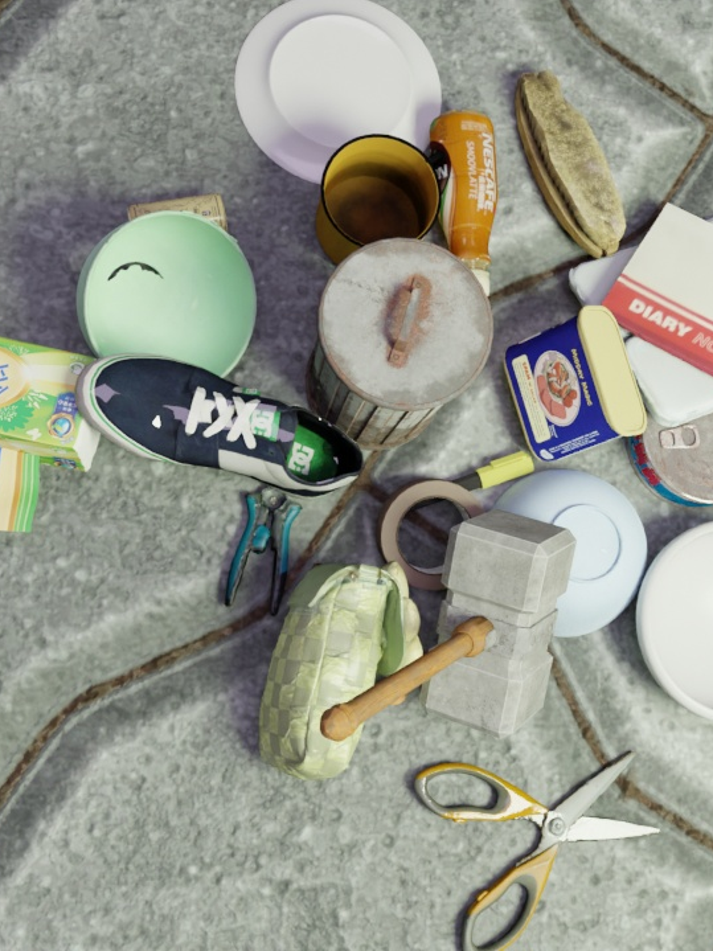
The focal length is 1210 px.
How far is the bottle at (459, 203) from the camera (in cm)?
108.8
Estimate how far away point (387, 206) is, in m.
1.007
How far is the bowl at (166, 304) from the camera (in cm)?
99.8
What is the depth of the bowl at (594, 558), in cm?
105.1
